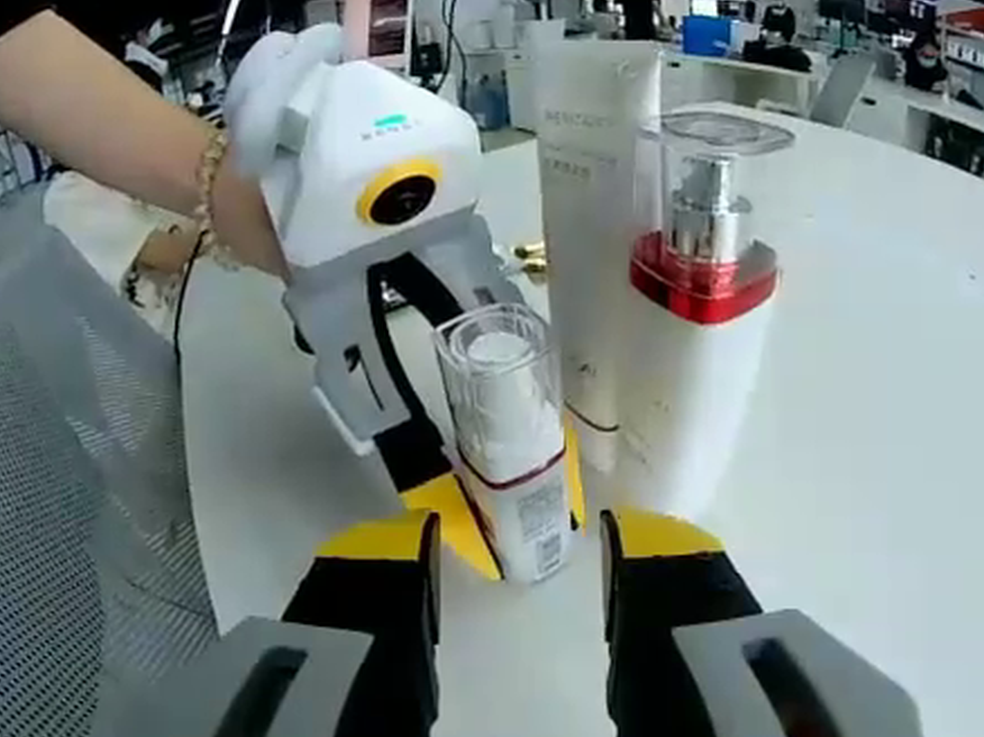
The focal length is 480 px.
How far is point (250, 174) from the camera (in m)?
0.136
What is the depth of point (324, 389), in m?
0.158
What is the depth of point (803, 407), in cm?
23.5
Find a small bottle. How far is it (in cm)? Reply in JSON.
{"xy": [495, 349], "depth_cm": 11.8}
